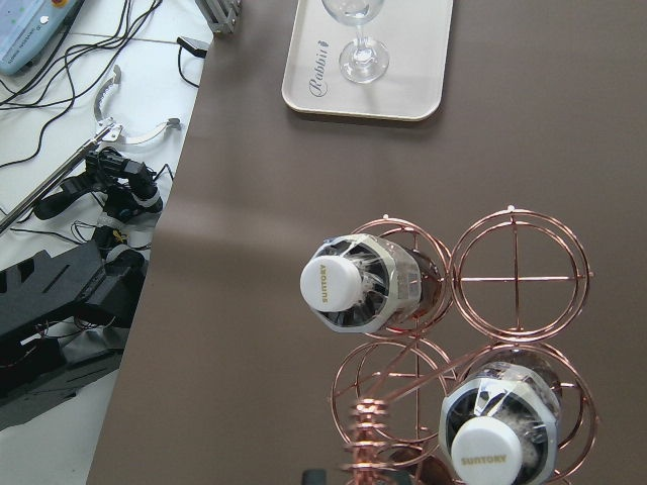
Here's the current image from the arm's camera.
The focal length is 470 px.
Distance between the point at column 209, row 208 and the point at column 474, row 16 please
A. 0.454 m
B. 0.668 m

A

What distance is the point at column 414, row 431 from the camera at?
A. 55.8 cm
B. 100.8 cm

A

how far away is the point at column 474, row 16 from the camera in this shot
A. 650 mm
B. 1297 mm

A

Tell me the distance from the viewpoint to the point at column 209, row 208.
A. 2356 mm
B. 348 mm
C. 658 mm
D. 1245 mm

C

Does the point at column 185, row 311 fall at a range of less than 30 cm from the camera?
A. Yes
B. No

B

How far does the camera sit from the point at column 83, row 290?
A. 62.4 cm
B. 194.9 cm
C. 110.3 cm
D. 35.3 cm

A

